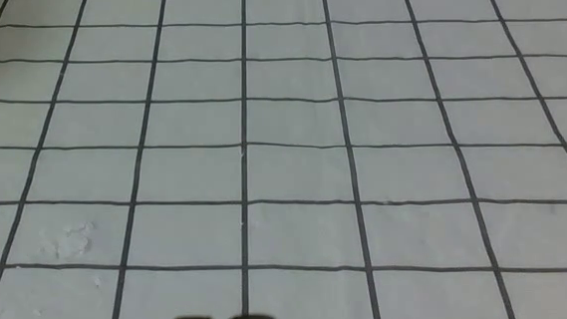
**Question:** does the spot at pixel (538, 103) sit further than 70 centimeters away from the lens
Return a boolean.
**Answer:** False

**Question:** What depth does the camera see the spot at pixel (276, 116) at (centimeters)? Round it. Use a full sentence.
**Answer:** The spot at pixel (276, 116) lies at roughly 44 centimeters from the camera.

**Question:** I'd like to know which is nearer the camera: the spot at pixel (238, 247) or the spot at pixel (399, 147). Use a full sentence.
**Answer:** Between the spot at pixel (399, 147) and the spot at pixel (238, 247), the nearer to the camera turns out to be the spot at pixel (238, 247).

